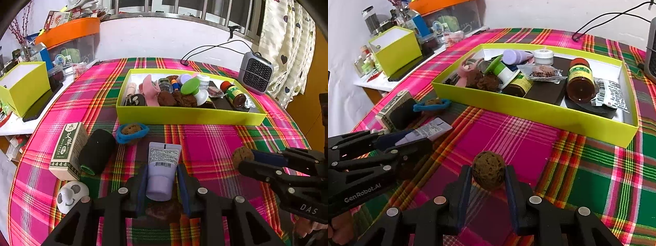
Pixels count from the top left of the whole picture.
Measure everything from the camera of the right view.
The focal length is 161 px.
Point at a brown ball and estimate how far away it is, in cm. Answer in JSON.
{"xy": [488, 170], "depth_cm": 11.5}
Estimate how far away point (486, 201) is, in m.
0.131
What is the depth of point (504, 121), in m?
0.190
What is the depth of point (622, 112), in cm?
15.4
